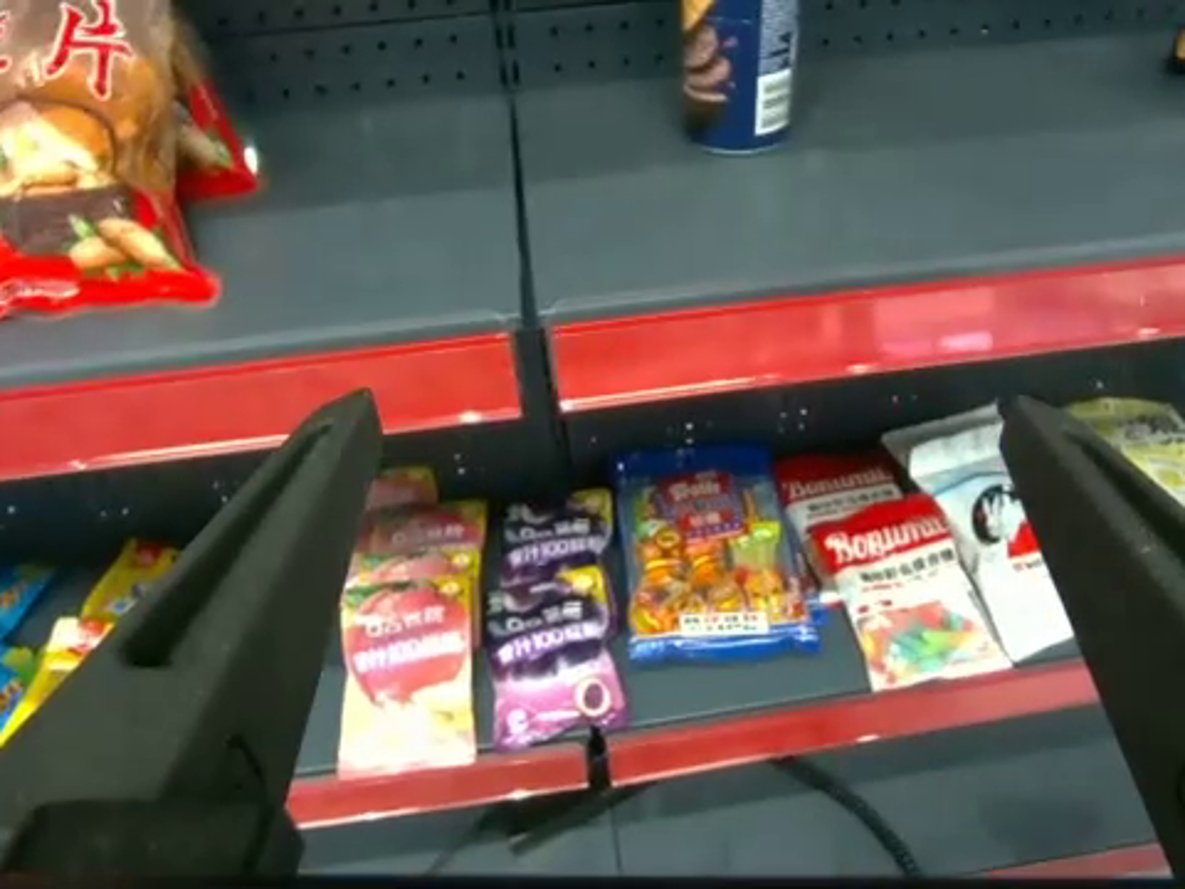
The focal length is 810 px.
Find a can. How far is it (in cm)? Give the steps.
Location: (744, 119)
Opposite edges: (685, 76), (791, 76)
Size in pixels = 791 - 685 = 106 px
Real size ≈ 6.1 cm
Distance from the camera = focal length * real size / size in pixels = 810 * 6.1 / 106 = 46.6 cm
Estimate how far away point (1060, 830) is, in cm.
97.7
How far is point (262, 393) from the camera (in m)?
0.366
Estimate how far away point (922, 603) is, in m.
0.711
